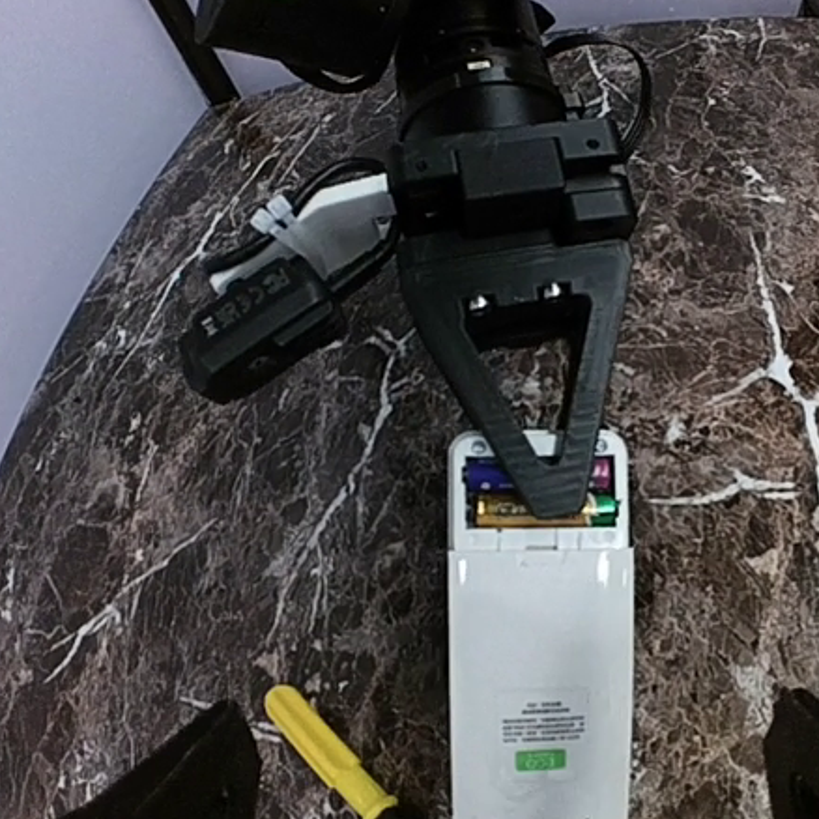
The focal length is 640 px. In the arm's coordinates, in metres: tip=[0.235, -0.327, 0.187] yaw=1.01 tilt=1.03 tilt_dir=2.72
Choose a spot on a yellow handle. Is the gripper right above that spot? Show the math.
Yellow handle: pixel (287, 709)
Spot straight below the gripper: (586, 757)
Gap right in the picture ≈ -0.143 m
Gap up in the picture ≈ 0.022 m
Picture right, in the arm's axes = (cos(yaw), sin(yaw)) = (cos(1.01), sin(1.01)) = (0.532, 0.847)
Picture up, in the arm's axes = (-sin(yaw), cos(yaw)) = (-0.847, 0.532)
Move = gap right × picture right + gap up × picture up = -0.143 × (0.532, 0.847) + 0.022 × (-0.847, 0.532) = (-0.095, -0.109) m
Target = tip + move = (0.235, -0.327) + (-0.095, -0.109) = (0.140, -0.436) m
Distance to move = √((-0.095)² + (-0.109)²) = 0.145 m
Lined up (within 0.02 m)? 0.145 ≥ 0.02, so no
